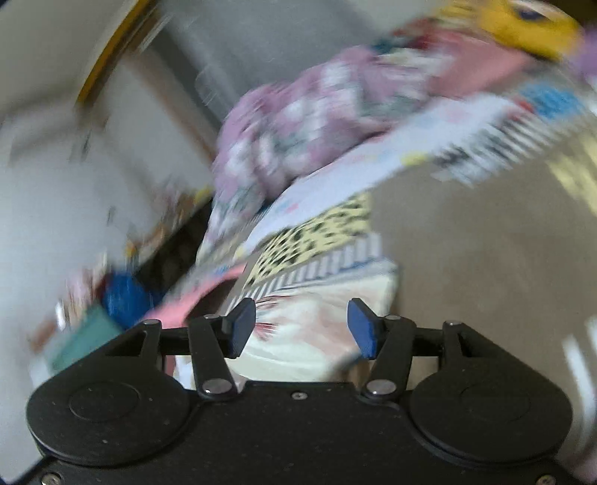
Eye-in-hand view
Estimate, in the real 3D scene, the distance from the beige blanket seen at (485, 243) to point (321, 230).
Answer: 38.0cm
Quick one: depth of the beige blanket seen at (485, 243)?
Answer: 25.8cm
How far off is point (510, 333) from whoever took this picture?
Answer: 16.7cm
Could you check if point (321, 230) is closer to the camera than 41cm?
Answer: No
